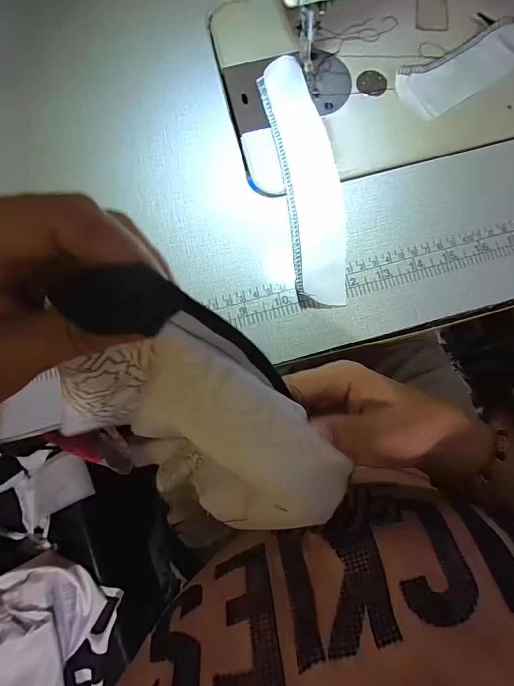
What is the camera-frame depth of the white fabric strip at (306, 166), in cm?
26.1
